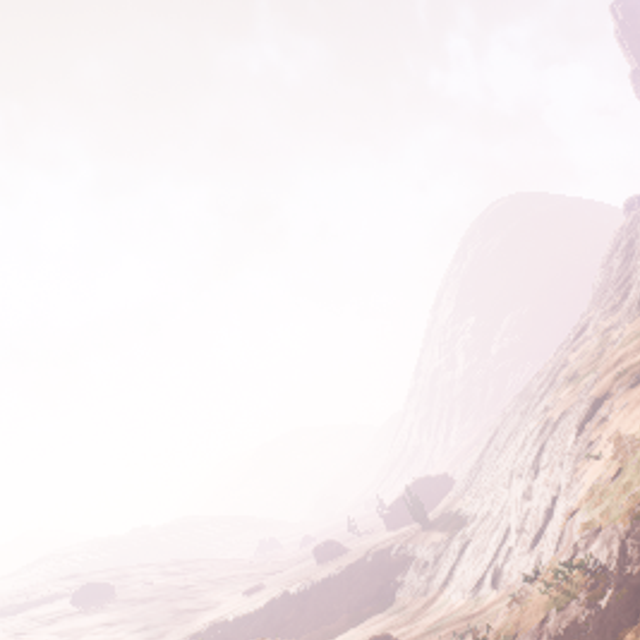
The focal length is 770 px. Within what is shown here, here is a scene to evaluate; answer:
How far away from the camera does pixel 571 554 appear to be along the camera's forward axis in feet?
94.9

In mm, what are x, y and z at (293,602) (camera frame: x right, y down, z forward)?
(-1593, 25119, 74313)

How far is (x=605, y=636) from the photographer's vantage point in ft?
79.7

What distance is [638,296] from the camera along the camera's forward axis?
61.0 m

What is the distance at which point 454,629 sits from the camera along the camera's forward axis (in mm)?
46192

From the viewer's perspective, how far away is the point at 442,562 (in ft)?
204

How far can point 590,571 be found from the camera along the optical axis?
27.0 m

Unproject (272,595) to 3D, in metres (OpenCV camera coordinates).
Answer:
(-3.63, 25.07, 76.37)

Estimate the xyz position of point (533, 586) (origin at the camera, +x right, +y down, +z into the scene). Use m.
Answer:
(8.46, 10.06, 30.10)

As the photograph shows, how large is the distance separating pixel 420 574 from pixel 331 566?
13412 millimetres

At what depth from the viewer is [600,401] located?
41856mm

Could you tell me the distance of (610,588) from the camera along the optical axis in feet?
84.4

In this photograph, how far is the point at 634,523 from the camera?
26.8 metres
